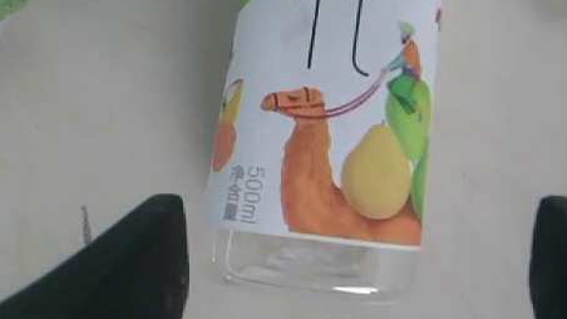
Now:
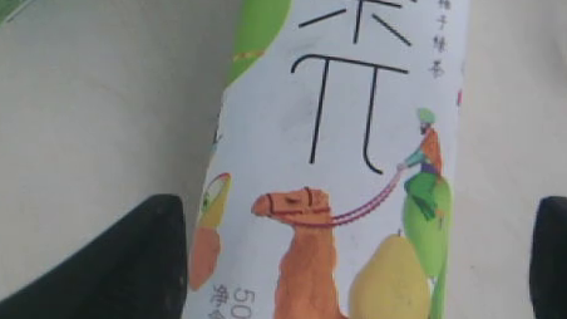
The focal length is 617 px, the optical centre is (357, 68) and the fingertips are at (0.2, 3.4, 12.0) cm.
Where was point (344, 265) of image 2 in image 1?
[337, 148]
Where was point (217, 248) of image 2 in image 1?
[234, 137]
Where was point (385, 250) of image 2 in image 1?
[371, 136]
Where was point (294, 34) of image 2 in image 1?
out of view
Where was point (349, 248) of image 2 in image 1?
[341, 134]
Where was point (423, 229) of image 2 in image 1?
[404, 120]
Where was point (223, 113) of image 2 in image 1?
[237, 32]
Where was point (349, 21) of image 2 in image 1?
out of view
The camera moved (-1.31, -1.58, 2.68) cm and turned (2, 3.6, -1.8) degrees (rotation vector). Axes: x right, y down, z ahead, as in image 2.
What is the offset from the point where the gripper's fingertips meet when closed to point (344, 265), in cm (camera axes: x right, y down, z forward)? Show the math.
Match in image 1: (337, 148)
Lens distortion: small
Corrected for the turn = (337, 148) rotated by (-2, -3.6, 1.8) degrees = (295, 169)
Parallax in y = 169 − 265 = -96 px
Pixels from centre = 169 − 68 = 101 px
Depth = (focal length × move down − pixels from centre × move ahead) / parallax = (617 × (-1.58) − 101 × 2.68) / (-96) = (-974.86 − 270.68) / (-96) = -1245.54 / (-96) = 13.0 cm
Right of the camera = (x − centre x) × depth / focal length = (344 − 357) × 13.0 / 617 = -0.3 cm
Down from the camera = (y − centre y) × depth / focal length = (265 − 68) × 13.0 / 617 = 4.2 cm
From the fingertips = (right, down, depth) − fingertips = (-0.3, 4.2, 13.0) − (0.2, 3.4, 12.0) = (-0.5, 0.8, 1.0) cm
Between the fingers? maybe
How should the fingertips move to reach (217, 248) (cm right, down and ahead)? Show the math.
Match in image 1: (234, 137)
Lens distortion: small
Corrected for the turn = (234, 137) rotated by (-2, -3.6, 1.8) degrees = (190, 155)
Parallax in y = 155 − 248 = -93 px
Pixels from centre = 155 − 68 = 87 px
Depth = (focal length × move down − pixels from centre × move ahead) / parallax = (617 × (-1.58) − 87 × 2.68) / (-93) = (-974.86 − 233.16) / (-93) = -1208.02 / (-93) = 13.0 cm
Right of the camera = (x − centre x) × depth / focal length = (217 − 357) × 13.0 / 617 = -2.9 cm
Down from the camera = (y − centre y) × depth / focal length = (248 − 68) × 13.0 / 617 = 3.8 cm
From the fingertips = (right, down, depth) − fingertips = (-2.9, 3.8, 13.0) − (0.2, 3.4, 12.0) = (-3.1, 0.4, 1.0) cm
Between the fingers? maybe
